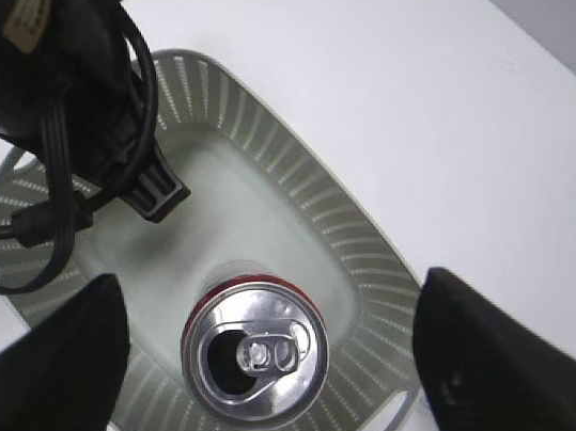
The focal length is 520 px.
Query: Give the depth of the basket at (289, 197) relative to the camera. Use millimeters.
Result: approximately 362 mm
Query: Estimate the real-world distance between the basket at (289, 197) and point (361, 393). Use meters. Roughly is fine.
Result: approximately 0.14 m
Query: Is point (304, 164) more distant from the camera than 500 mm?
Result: no
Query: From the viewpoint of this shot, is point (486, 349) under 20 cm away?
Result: yes
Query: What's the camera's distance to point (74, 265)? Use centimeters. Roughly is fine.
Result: approximately 35 cm
